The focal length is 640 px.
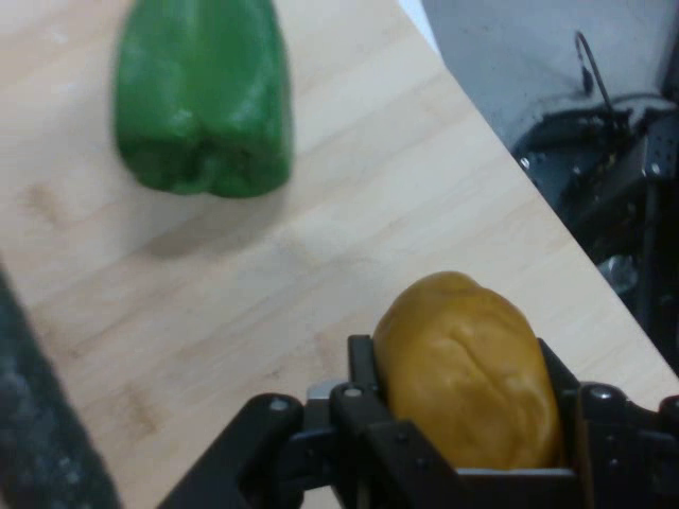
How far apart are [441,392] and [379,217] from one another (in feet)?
0.47

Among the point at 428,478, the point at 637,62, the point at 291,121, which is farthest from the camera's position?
the point at 637,62

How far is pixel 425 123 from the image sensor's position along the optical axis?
11.41 inches

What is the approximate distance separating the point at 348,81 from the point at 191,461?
17.7 cm

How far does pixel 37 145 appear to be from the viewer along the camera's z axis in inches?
11.03

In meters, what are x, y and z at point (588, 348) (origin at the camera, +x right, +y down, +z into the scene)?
(0.104, 0.040, 0.272)

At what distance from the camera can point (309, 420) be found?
0.14m

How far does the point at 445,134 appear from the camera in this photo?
0.29m

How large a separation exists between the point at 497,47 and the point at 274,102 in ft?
2.55

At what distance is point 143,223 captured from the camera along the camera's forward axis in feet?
0.90

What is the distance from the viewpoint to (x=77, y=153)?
0.28 meters

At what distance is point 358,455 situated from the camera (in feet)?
0.39

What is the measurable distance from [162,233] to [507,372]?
17.5cm

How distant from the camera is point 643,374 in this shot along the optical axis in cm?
27.0

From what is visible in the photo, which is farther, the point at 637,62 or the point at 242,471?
the point at 637,62

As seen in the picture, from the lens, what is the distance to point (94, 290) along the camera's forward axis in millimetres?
268

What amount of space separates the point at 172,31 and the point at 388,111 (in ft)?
0.34

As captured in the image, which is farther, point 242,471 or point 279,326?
point 279,326

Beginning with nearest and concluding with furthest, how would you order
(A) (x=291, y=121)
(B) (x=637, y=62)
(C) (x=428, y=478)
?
(C) (x=428, y=478) → (A) (x=291, y=121) → (B) (x=637, y=62)

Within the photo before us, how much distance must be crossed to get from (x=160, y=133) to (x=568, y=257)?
176 mm

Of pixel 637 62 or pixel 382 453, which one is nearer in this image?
pixel 382 453

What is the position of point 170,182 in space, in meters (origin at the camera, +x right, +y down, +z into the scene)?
(-0.067, -0.028, 0.252)

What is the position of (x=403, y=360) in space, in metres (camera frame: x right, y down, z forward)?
(0.015, 0.025, 0.151)
